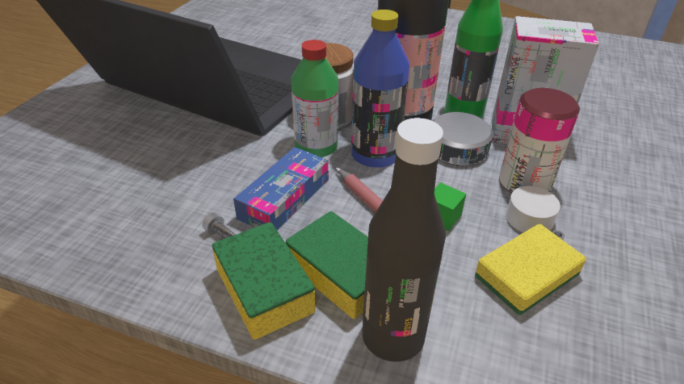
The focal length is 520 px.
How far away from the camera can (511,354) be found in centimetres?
48.1

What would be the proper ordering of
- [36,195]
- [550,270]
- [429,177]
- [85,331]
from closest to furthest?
[429,177] → [550,270] → [36,195] → [85,331]

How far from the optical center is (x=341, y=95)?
716 mm

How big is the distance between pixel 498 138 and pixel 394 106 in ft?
0.609

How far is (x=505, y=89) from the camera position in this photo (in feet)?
2.237

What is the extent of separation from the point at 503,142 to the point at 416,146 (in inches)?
17.20

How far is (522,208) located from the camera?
1.940ft

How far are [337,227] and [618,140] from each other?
459 mm

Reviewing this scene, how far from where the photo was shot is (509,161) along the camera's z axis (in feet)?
2.075

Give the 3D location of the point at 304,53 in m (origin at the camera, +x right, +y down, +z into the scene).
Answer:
(-0.044, -0.166, 0.627)

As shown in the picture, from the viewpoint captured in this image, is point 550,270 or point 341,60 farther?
point 341,60

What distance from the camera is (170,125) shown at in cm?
75.9

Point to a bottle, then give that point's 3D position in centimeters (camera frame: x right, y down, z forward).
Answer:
(315, 101), at (-3.3, -11.2, 64.7)

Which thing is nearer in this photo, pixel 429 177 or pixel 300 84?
pixel 429 177

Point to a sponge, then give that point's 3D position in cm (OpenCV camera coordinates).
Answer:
[264, 279], at (-7.3, 8.2, 49.4)

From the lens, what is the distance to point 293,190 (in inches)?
23.67

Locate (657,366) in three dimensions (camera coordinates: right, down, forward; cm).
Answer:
(28.7, 15.9, 47.3)

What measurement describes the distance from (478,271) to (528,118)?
0.183m

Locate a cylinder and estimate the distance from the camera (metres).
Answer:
(532, 208), 0.591 metres

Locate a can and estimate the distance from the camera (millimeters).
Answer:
(539, 139), 587 millimeters

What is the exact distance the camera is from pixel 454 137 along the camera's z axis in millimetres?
684
